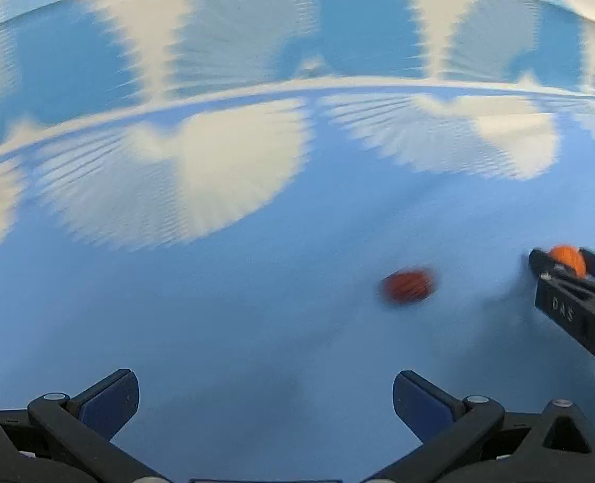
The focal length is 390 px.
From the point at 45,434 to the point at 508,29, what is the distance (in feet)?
1.797

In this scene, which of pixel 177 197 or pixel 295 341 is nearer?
pixel 295 341

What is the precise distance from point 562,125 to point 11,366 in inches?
23.86

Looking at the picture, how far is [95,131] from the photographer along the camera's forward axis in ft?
1.144

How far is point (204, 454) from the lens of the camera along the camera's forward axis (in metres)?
0.193

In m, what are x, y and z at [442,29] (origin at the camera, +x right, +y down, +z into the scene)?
(0.167, -0.243, 0.377)

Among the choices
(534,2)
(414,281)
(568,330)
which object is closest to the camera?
(568,330)

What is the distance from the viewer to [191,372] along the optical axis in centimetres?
22.6

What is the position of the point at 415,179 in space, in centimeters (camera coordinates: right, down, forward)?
(10.1, -5.4, 32.5)

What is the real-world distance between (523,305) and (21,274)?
15.85 inches

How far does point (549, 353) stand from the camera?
21.9 centimetres

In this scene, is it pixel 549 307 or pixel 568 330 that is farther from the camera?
pixel 549 307

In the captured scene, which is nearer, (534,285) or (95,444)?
(95,444)

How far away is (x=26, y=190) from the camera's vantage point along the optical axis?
0.332m

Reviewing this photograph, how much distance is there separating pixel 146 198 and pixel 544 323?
0.332 m

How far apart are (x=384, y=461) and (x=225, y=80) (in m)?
0.354

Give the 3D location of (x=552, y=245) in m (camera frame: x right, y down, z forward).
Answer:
(0.212, -0.002, 0.275)

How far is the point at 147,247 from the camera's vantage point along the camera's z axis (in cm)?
29.1

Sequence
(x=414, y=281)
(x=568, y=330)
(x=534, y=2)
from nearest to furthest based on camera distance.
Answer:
(x=568, y=330) → (x=414, y=281) → (x=534, y=2)

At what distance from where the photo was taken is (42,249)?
29.5 cm

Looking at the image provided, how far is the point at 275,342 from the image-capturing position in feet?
0.779

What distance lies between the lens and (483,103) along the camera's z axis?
405 mm

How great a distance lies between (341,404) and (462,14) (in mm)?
425
